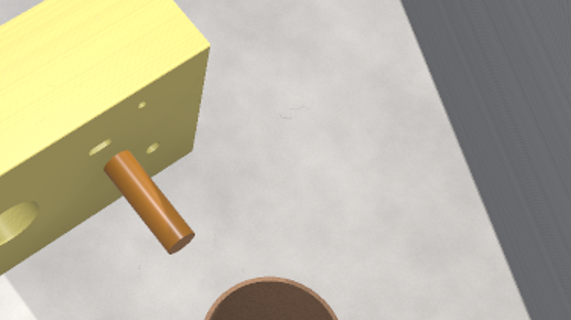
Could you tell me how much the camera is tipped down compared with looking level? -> Approximately 62°.
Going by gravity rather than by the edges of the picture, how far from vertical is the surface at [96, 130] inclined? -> Approximately 0°.
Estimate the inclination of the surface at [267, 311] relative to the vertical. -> Approximately 1°.
